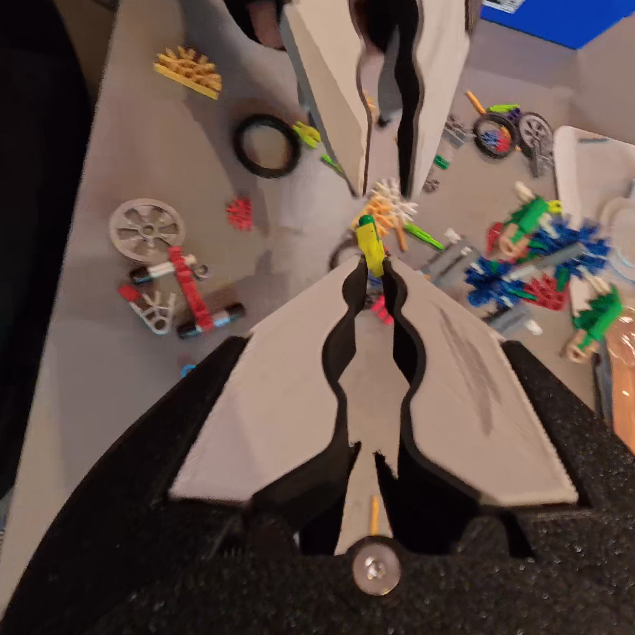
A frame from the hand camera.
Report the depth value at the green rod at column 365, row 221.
About 14.2 centimetres.
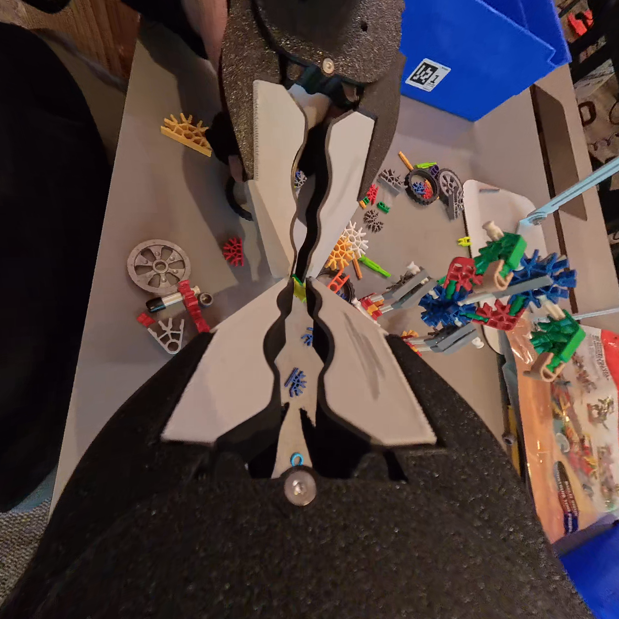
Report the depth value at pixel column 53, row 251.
About 15.8 centimetres.
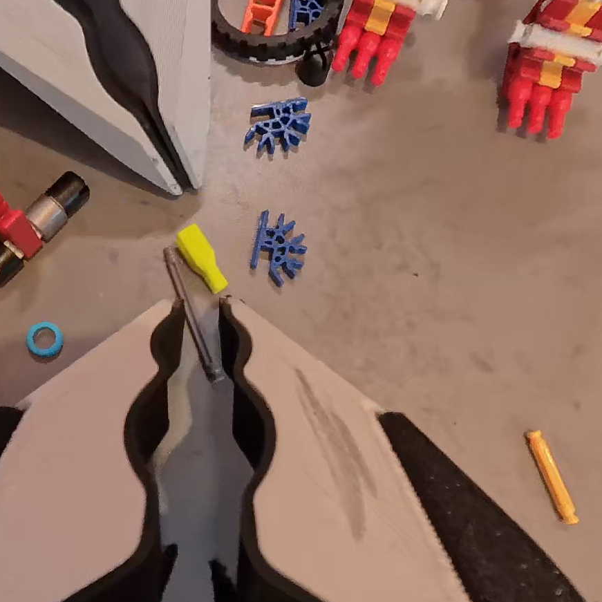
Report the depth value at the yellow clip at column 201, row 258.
About 15.6 centimetres.
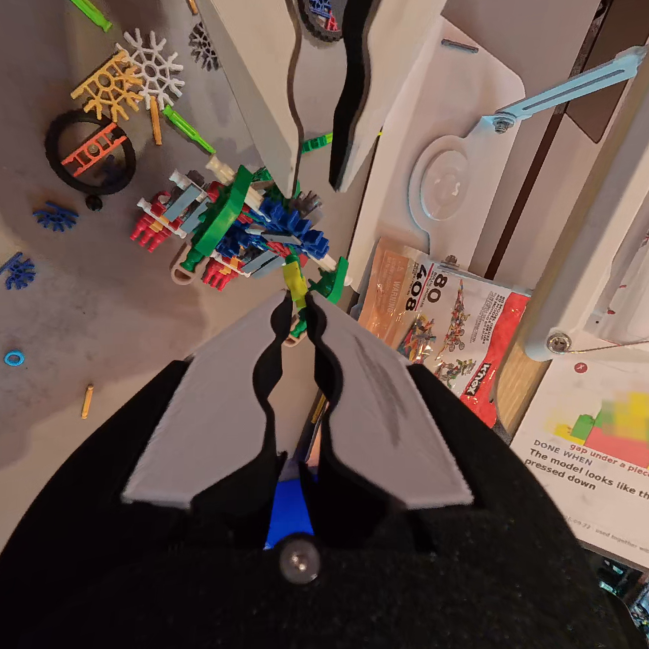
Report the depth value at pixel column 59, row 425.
About 24.4 centimetres.
